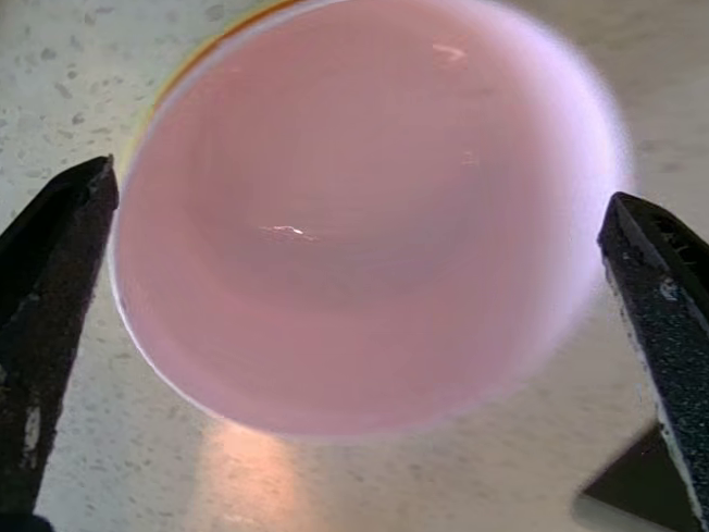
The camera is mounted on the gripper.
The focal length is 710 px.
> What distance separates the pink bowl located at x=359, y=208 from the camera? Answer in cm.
19.8 centimetres
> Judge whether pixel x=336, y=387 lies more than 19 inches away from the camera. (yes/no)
no
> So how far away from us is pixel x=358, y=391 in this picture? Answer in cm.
19.6 centimetres
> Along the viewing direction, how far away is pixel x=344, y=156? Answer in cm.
18.7 centimetres
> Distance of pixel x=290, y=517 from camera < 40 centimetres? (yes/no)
yes
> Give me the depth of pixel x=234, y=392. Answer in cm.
18.2 centimetres
